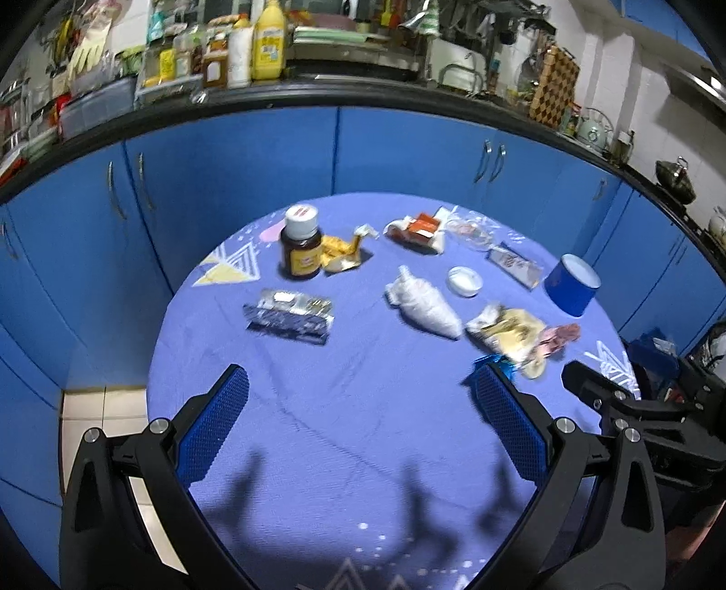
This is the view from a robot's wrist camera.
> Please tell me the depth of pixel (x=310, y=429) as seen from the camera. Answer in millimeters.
182 mm.
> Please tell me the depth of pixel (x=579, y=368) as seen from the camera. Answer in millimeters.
119 mm.
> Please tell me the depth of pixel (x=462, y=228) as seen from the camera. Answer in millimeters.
418 mm.
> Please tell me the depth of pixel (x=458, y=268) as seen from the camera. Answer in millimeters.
319 mm.
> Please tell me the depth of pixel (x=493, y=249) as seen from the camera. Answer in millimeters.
354 mm.
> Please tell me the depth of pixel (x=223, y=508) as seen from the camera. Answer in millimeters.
127 mm.
